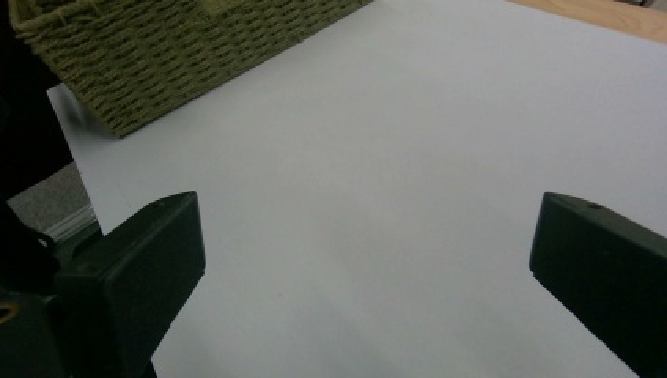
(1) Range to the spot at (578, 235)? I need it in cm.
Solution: It's about 7.9cm away.
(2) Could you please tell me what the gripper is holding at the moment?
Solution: The gripper isn't holding anything; its jaws are open and empty.
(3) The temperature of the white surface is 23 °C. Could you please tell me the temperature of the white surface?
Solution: The temperature of the white surface is 23 °C.
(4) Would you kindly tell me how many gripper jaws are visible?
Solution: There are two gripper jaws visible.
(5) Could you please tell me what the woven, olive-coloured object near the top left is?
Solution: It is a woven basket.
